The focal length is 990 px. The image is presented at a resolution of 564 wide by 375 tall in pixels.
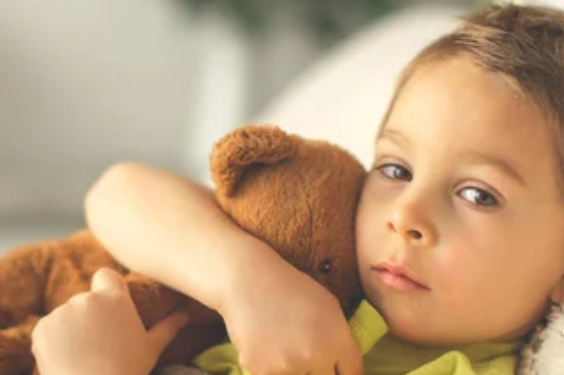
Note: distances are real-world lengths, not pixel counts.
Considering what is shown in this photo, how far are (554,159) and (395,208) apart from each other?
135mm

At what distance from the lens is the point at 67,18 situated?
10.9 feet

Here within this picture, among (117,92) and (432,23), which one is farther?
(117,92)

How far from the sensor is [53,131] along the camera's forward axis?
132 inches

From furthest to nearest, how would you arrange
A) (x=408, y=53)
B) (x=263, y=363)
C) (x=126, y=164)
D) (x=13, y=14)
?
(x=13, y=14) → (x=408, y=53) → (x=126, y=164) → (x=263, y=363)

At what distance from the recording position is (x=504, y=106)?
79cm

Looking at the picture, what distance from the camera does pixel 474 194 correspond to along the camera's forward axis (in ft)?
2.57

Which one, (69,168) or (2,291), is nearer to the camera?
(2,291)

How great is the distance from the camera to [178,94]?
3.43 metres

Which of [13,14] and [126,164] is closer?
[126,164]

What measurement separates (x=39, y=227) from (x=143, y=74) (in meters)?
0.87

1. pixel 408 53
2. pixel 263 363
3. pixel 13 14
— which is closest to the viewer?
pixel 263 363

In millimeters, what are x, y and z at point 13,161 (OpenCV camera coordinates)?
(-910, -90, 3332)

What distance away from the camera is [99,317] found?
2.54ft

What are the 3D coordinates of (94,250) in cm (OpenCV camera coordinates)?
(-17, 6, 91)

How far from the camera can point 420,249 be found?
2.53 feet

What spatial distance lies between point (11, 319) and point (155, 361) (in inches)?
5.6

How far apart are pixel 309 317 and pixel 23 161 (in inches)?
108

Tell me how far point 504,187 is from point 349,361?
0.18 metres

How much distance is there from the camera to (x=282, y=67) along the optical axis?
3416mm

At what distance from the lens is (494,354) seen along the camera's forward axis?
2.74ft

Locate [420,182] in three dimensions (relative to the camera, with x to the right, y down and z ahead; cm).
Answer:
(11, 0, 78)

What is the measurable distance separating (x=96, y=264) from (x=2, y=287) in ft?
0.28
